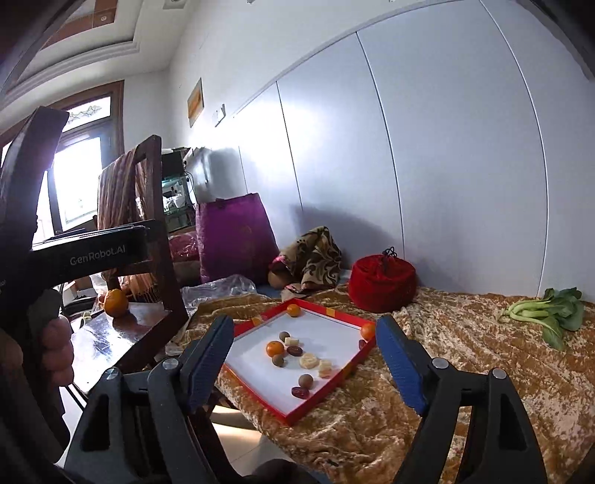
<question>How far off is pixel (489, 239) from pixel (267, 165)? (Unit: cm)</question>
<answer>83.3cm</answer>
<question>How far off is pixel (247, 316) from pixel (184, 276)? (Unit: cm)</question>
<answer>45.1cm</answer>
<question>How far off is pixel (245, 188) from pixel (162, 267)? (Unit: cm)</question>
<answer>69.9cm</answer>
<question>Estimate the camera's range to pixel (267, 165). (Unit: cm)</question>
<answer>89.6cm</answer>
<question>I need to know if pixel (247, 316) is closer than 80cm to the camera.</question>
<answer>yes</answer>
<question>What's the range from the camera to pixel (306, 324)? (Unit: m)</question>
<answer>0.508m</answer>
